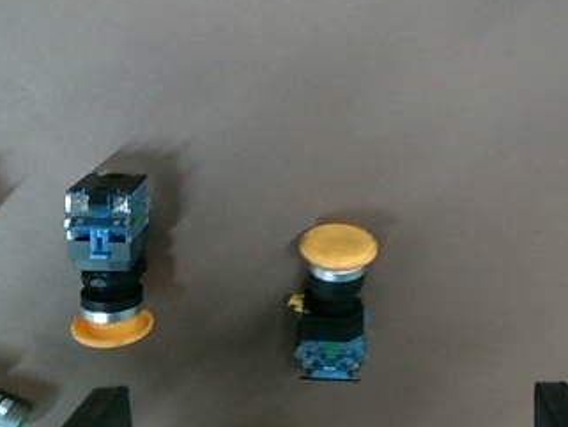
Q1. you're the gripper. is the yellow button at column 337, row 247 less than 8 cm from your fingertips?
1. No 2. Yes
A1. 1.

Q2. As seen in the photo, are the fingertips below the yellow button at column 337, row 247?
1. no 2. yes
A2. 2.

